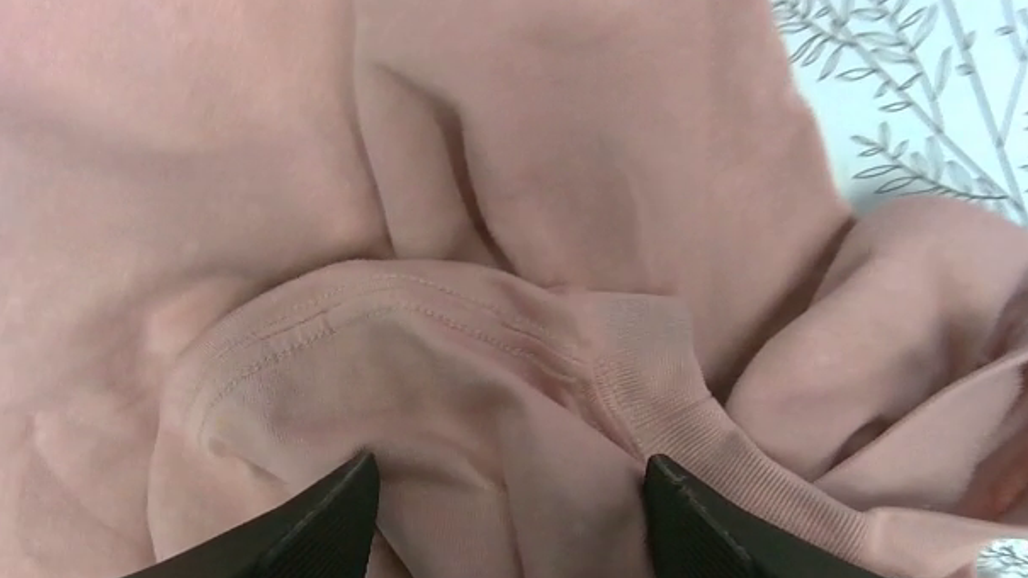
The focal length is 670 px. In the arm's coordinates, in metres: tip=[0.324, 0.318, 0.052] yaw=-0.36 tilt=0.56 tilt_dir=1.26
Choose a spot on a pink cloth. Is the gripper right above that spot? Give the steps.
Pink cloth: at (508, 232)
Spot straight below the gripper: (509, 469)
Offset right in the image: about -0.001 m
Offset up in the image: about 0.050 m
Image right, in the arm's axes = (cos(yaw), sin(yaw)) = (cos(-0.36), sin(-0.36)) = (0.936, -0.352)
Image up, in the arm's axes = (-sin(yaw), cos(yaw)) = (0.352, 0.936)
Move = offset right * image right + offset up * image up = -0.001 * (0.936, -0.352) + 0.050 * (0.352, 0.936) = (0.017, 0.047) m
Goal = tip + move = (0.324, 0.318) + (0.017, 0.047) = (0.341, 0.365) m
Length of the move = sqrt(0.017^2 + 0.047^2) = 0.050 m
Lined up (within 0.02 m)? 0.050 >= 0.02, so no
